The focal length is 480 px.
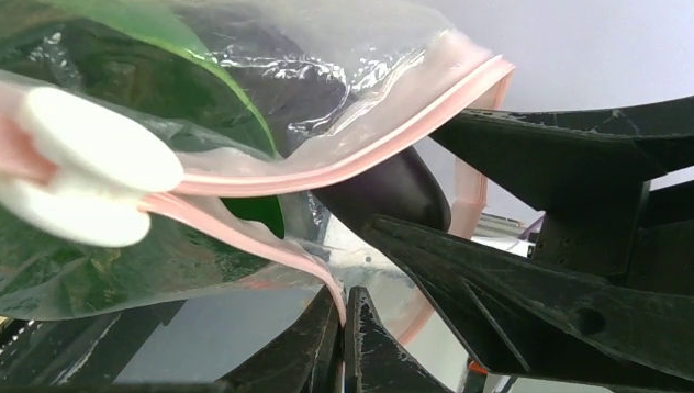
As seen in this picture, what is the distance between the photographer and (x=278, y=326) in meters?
0.718

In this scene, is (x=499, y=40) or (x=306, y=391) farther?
(x=499, y=40)

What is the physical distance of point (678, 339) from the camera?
0.383ft

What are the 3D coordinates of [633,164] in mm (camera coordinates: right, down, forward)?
(103, -12, 165)

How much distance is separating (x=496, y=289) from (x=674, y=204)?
0.266ft

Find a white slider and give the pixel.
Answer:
(87, 167)

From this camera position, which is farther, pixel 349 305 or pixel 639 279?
pixel 639 279

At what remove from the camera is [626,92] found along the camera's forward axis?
0.547 m

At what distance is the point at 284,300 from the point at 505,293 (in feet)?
1.990

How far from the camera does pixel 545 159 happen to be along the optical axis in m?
0.180

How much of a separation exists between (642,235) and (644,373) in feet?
0.183

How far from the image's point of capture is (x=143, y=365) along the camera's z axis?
0.462 m

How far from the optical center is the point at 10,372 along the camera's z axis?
13.61 inches

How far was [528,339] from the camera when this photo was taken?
16.7 centimetres

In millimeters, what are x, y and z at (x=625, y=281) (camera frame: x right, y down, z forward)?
(99, 30, 162)

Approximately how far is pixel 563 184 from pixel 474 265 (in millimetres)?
63

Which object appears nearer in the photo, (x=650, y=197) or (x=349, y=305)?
(x=349, y=305)

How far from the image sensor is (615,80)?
544mm
